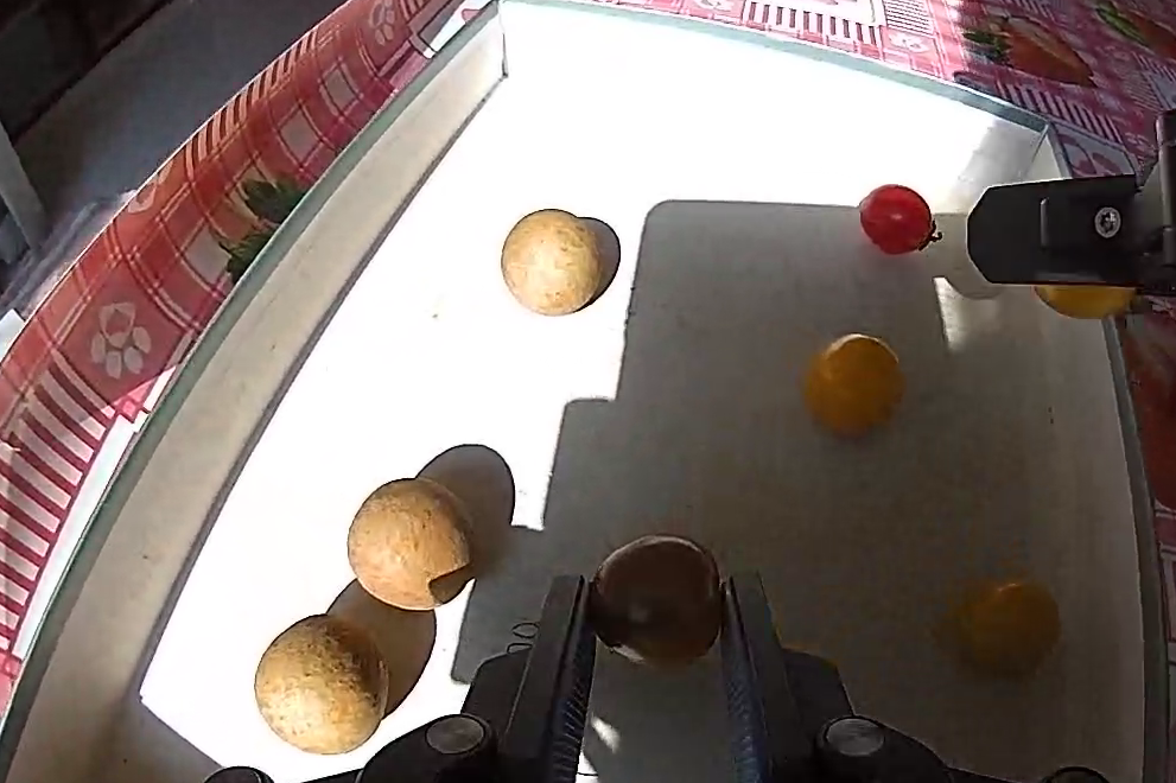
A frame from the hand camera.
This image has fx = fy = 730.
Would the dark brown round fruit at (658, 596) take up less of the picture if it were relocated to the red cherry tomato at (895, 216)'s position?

Yes.

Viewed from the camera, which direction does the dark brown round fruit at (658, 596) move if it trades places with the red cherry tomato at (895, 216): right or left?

Right.

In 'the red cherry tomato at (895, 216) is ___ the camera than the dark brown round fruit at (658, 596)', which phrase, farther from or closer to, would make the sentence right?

Farther from.

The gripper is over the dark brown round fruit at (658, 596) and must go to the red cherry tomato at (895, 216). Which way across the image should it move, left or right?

Right.

